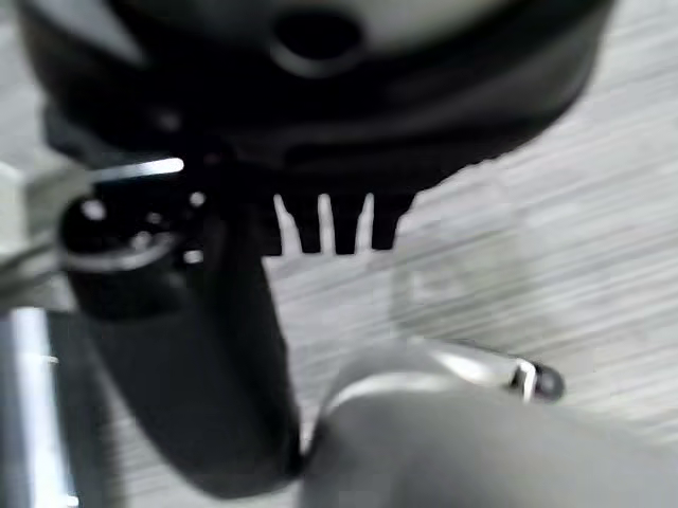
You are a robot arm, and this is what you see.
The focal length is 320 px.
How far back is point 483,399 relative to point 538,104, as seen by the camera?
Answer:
1.2 in.
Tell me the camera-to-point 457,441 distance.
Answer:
The depth is 2.6 in.
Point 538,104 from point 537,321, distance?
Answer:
Around 24.0 in, point to point.
